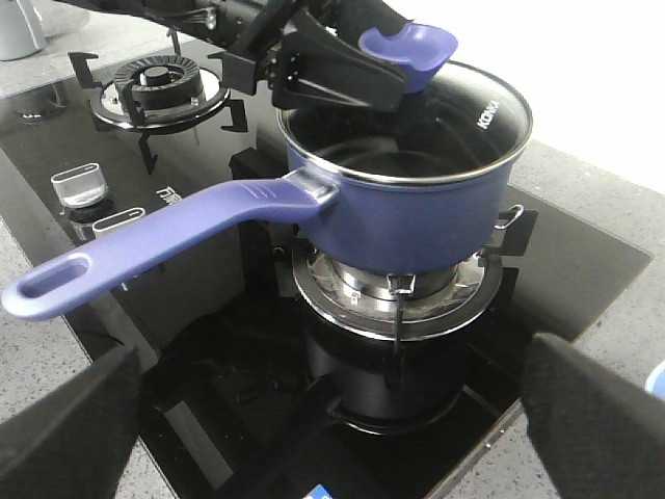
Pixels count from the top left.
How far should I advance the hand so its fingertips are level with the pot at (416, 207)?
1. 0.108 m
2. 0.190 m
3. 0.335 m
2

